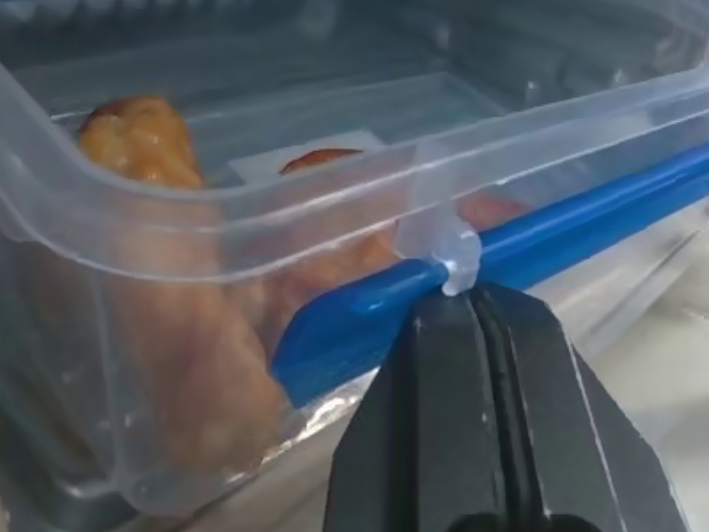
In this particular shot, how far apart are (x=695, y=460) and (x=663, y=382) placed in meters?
0.032

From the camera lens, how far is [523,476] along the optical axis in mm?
61

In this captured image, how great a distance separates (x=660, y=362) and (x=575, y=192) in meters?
0.132

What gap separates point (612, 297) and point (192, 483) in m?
0.163

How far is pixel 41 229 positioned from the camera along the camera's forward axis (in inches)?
3.16

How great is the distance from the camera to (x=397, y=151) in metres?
0.096

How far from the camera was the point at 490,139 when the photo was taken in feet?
0.335

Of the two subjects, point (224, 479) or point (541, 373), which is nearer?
point (541, 373)

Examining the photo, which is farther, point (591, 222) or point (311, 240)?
point (591, 222)

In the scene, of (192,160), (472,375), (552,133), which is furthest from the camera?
(192,160)

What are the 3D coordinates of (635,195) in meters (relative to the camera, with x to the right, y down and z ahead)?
(0.053, -0.013, 0.127)

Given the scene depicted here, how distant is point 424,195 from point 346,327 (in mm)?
21

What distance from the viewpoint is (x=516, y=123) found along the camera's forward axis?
4.20 inches

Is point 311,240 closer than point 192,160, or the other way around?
point 311,240

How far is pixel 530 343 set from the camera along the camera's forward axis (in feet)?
0.249

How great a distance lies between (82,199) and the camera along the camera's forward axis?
0.254 feet

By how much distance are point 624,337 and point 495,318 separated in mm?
171

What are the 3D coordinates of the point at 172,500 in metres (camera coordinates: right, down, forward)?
(-0.033, 0.043, 0.130)

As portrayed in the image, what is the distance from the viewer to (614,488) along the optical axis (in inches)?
2.36

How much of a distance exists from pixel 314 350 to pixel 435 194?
27 millimetres

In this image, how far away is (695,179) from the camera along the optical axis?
0.144 m

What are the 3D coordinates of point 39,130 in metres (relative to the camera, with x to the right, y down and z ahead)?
(-0.036, -0.016, 0.084)

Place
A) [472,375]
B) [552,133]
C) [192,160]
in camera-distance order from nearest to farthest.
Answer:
[472,375] → [552,133] → [192,160]
